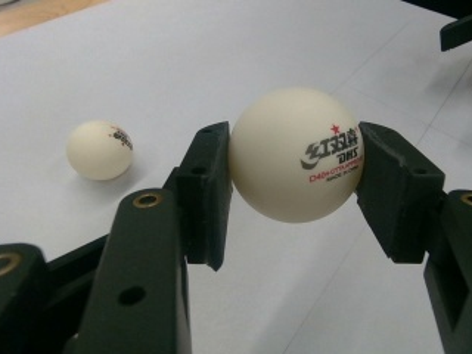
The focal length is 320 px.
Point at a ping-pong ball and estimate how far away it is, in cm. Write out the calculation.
Location: (295, 140)
Opposite edges: (295, 87), (295, 221)
Span in pixels = 221 − 87 = 134 px
Physical span ≈ 4.4 cm
Depth = focal length × physical span ÷ span in pixels = 320 × 4.4 ÷ 134 = 10.5 cm
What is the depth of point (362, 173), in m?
0.11
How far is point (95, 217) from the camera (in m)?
0.20
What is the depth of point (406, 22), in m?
0.43
